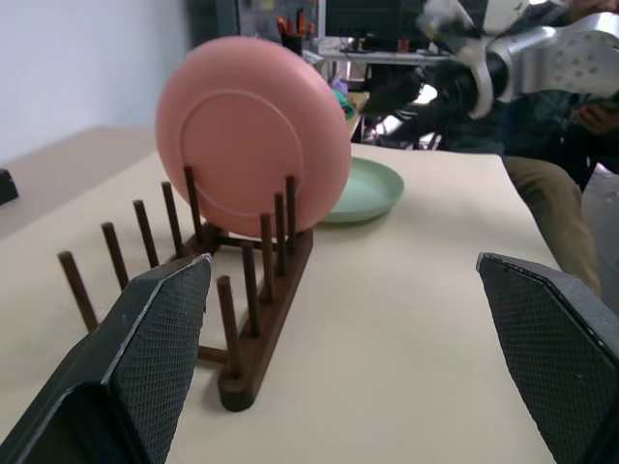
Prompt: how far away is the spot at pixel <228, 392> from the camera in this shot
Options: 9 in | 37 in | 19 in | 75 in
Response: 9 in

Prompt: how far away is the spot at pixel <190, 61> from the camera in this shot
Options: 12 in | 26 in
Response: 12 in

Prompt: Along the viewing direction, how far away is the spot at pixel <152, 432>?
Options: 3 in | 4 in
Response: 3 in

